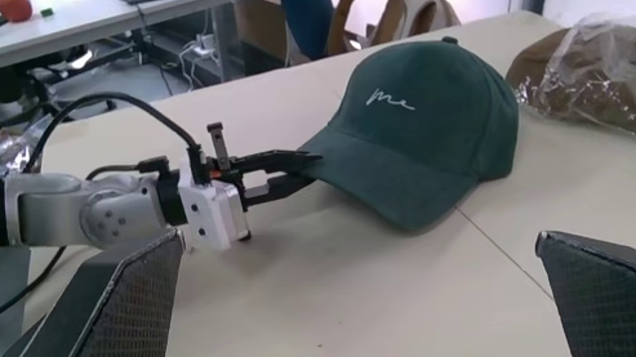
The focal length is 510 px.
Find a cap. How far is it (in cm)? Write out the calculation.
Location: (421, 130)
Edges: (348, 86), (487, 179)
Apparent span = √((487 - 348)² + (179 - 86)²) = 167 px
Real span ≈ 16.8 cm
Depth = focal length × real span / apparent span = 510 × 16.8 / 167 = 51.3 cm
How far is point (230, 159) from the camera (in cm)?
41.9
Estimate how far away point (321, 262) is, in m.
0.444
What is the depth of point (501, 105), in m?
0.511
